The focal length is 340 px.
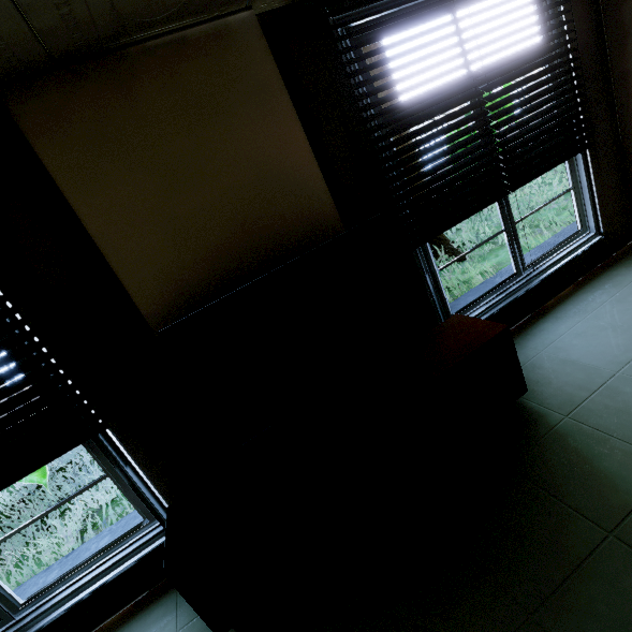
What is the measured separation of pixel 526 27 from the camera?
252 centimetres

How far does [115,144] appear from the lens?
1690 mm

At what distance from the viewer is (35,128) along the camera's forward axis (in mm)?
1566

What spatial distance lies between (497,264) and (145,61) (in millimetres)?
5227

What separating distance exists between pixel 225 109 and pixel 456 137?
5.39 feet

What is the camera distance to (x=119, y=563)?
7.12 ft

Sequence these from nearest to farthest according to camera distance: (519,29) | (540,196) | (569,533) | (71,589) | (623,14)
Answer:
(569,533), (71,589), (519,29), (623,14), (540,196)

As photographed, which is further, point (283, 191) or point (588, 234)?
point (588, 234)

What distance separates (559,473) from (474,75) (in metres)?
2.61

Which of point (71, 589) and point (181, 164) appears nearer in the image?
point (181, 164)

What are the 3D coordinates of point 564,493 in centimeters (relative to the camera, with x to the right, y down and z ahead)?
(123, 87, 174)

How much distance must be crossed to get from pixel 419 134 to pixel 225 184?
1.39 meters

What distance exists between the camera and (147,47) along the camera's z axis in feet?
5.46

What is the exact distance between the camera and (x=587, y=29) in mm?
2807

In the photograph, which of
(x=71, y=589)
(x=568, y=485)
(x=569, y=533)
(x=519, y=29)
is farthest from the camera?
(x=519, y=29)

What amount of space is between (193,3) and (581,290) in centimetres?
361

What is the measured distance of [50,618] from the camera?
206 centimetres

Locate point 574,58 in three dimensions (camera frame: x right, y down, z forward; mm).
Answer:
(2098, -2106, 2743)

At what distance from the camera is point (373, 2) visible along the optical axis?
2098 millimetres

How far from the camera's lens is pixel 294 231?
6.91 ft

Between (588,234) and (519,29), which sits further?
(588,234)

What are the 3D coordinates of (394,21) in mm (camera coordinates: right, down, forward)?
(495, -1880, 2128)

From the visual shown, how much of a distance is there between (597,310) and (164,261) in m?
3.27
